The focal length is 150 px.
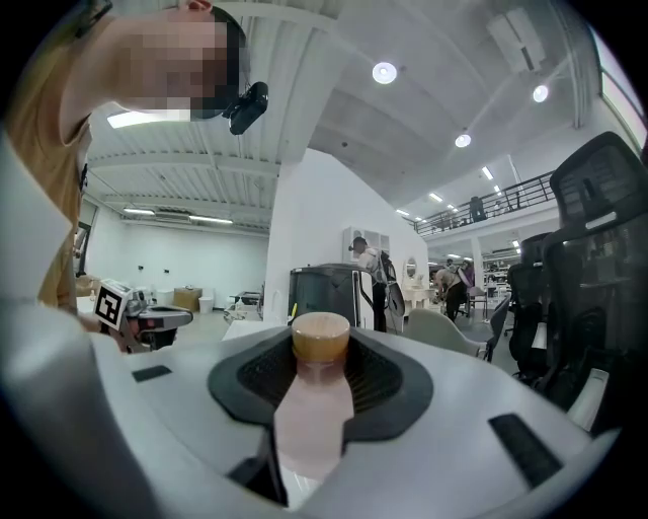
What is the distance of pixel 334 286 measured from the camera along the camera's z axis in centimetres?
119.5

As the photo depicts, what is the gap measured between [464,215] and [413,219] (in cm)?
257.7

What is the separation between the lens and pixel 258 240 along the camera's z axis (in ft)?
15.920

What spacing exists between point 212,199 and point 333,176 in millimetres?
2949

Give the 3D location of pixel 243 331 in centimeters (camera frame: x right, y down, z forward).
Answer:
(-66.6, 64.1, 109.3)

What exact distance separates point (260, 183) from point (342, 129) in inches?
145.62

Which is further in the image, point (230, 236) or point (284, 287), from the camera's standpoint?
point (230, 236)

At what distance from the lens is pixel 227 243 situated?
4.485 metres

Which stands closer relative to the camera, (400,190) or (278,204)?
(278,204)

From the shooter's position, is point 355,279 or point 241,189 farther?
point 241,189

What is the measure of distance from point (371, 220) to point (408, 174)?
14.644 feet

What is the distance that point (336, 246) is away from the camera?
2785 mm

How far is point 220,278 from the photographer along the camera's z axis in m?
4.298

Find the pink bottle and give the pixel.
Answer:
[316,400]

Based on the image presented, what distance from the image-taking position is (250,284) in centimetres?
461.1

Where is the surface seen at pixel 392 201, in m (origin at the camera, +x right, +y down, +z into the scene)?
(3.132, -2.448, 6.439)

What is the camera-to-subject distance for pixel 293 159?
1754 mm

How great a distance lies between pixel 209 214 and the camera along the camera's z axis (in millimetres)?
3588
